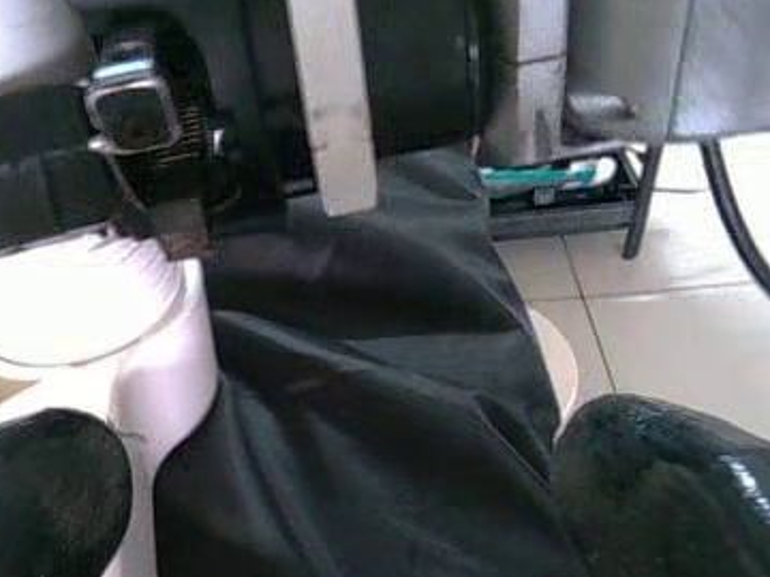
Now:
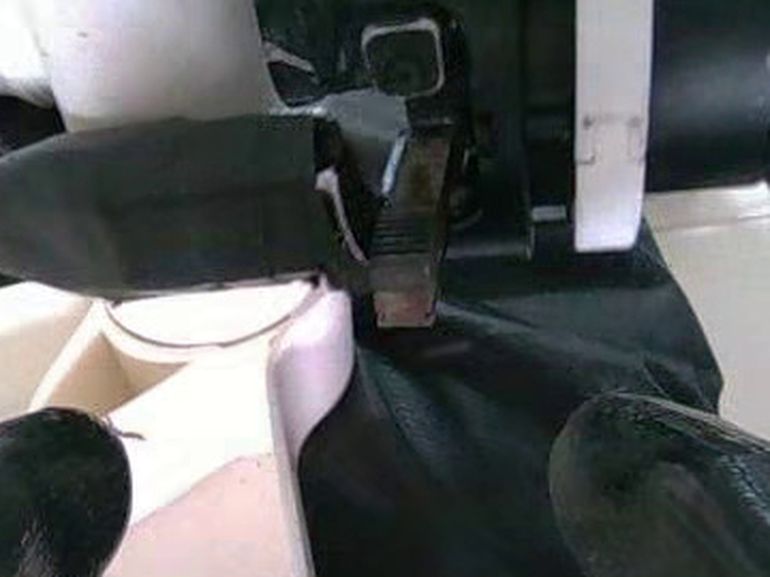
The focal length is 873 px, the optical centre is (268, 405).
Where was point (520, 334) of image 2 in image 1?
[375, 371]
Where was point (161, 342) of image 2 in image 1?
[17, 362]
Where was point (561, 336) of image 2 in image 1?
[412, 374]
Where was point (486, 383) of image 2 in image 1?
[341, 417]
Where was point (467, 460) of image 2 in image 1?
[317, 489]
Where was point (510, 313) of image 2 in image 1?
[369, 352]
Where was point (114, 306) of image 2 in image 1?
out of view
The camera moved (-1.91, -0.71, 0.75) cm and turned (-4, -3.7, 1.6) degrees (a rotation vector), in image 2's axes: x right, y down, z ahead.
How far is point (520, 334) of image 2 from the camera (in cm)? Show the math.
In image 1: (375, 371)
Lens distortion: small
With the camera's turn undone = (375, 371) rotated by (4, 3.7, -1.6) degrees = (432, 305)
Shift in x = 432 - 520 = -88 px
Pixels from centre = 432 - 268 = 164 px
Depth = (focal length · move right - pixels from centre · move ahead) / shift = (873 · (-1.91) - 164 · 0.75) / (-88) = (-1667.43 - 123) / (-88) = -1790.43 / (-88) = 20.3 cm
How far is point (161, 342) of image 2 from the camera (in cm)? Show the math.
In image 1: (17, 362)
Lens distortion: small
With the camera's turn undone = (17, 362) rotated by (4, 3.7, -1.6) degrees = (74, 308)
Shift in x = 74 - 161 = -87 px
Pixels from centre = 74 - 268 = -194 px
Depth = (focal length · move right - pixels from centre · move ahead) / shift = (873 · (-1.91) - (-194) · 0.75) / (-87) = (-1667.43 - (-145.5)) / (-87) = -1521.93 / (-87) = 17.5 cm
